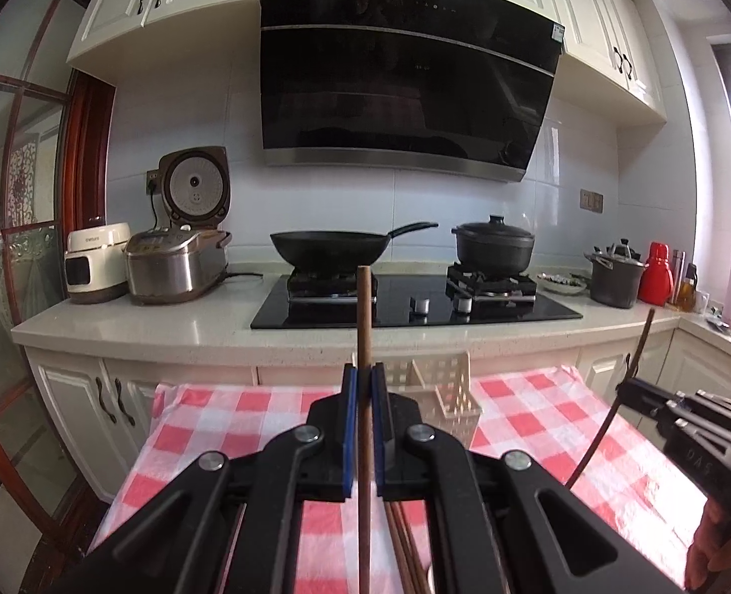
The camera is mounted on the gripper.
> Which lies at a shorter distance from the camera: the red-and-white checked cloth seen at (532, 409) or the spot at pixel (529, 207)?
red-and-white checked cloth seen at (532, 409)
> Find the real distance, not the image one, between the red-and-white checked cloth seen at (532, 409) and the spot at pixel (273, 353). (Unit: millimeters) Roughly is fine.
470
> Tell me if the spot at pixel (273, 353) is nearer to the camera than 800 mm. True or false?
true
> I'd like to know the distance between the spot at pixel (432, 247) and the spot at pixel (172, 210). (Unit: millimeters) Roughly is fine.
943
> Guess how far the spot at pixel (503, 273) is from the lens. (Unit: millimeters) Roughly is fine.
776
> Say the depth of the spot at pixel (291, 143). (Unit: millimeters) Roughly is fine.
845
